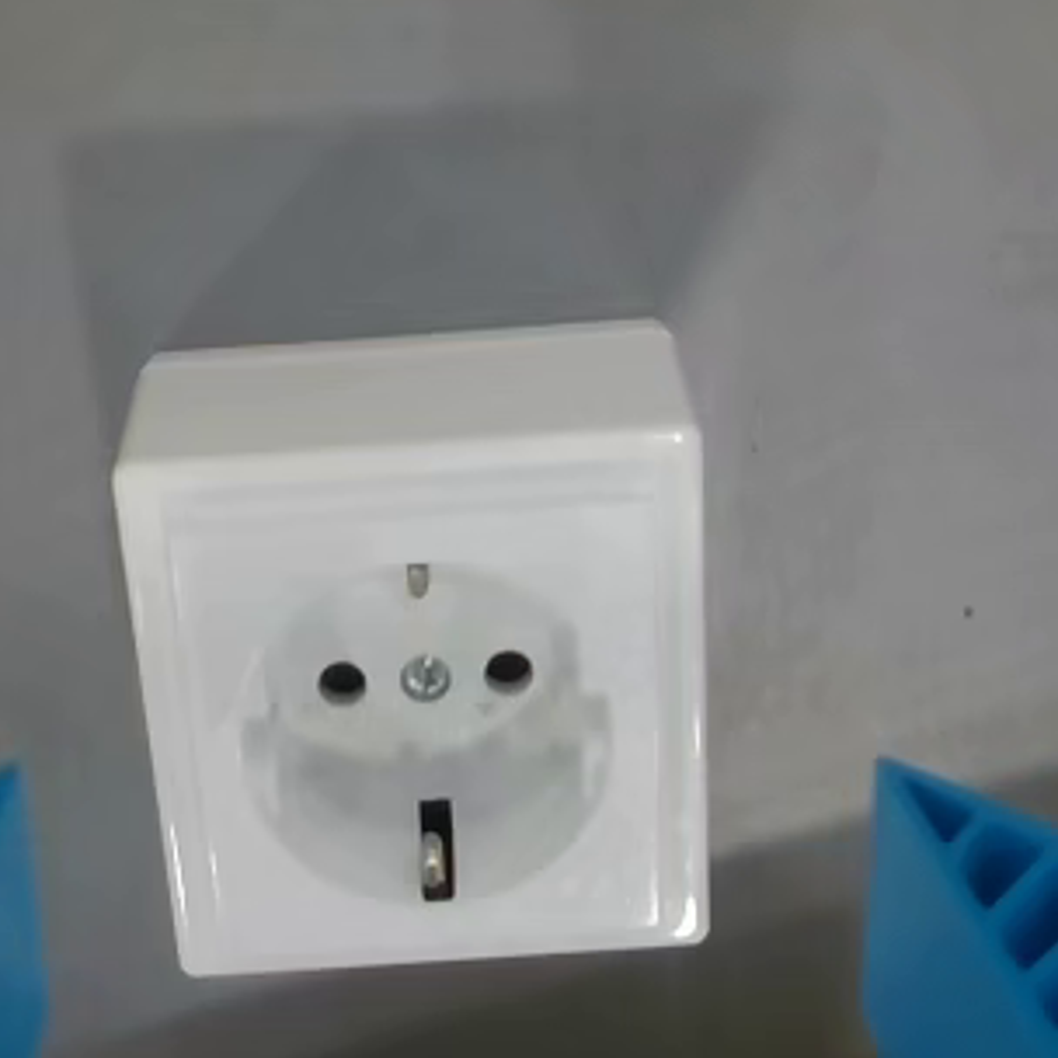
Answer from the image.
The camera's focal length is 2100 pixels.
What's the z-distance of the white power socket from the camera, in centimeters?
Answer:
Roughly 23.6 cm.
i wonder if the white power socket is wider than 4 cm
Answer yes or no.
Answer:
Yes.
